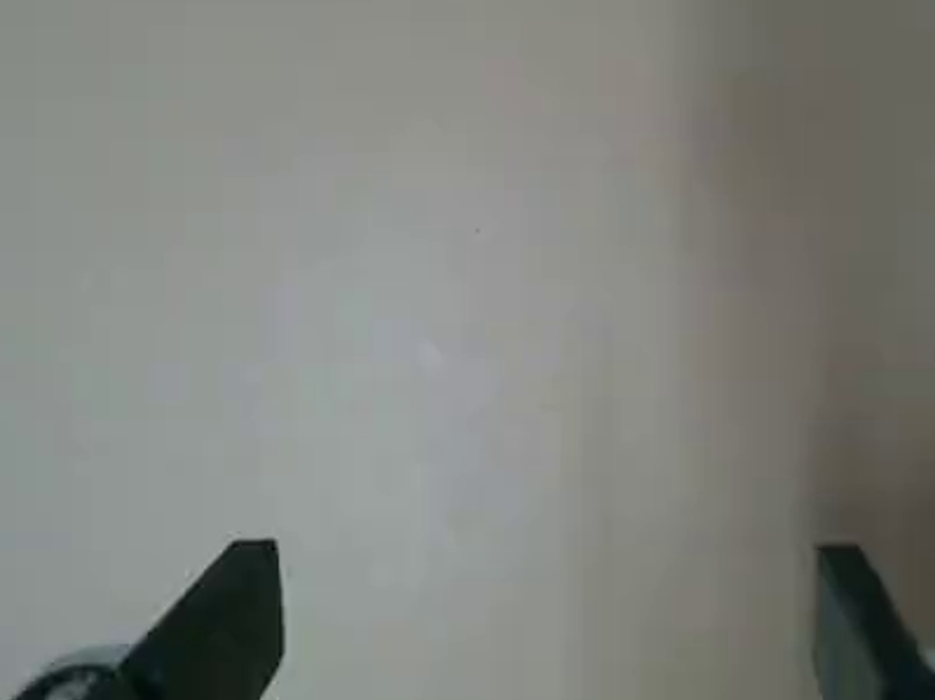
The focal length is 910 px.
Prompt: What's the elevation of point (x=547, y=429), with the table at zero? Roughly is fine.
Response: About 0 inches

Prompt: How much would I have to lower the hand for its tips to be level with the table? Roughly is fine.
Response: About 15 inches

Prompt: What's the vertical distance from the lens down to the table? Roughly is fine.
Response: About 21 inches

